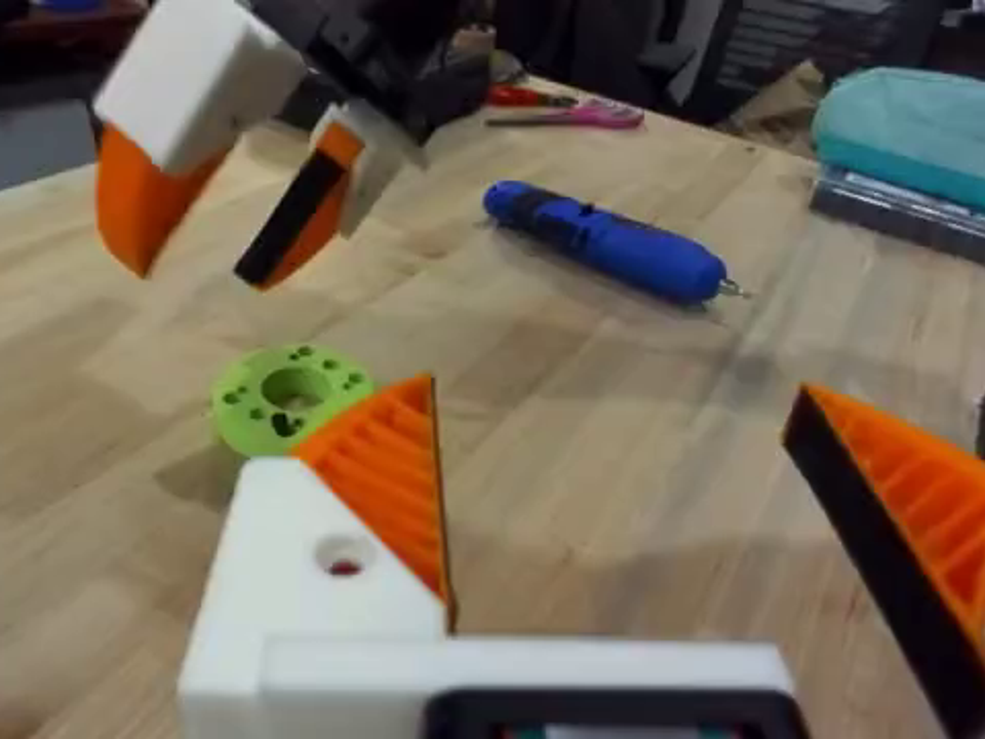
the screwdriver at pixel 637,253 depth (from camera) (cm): 56
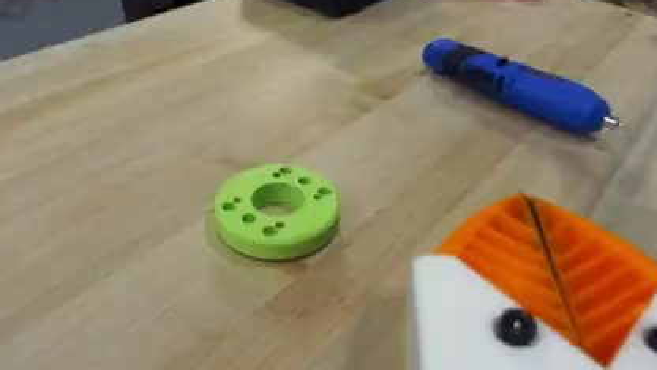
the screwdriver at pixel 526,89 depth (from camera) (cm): 57
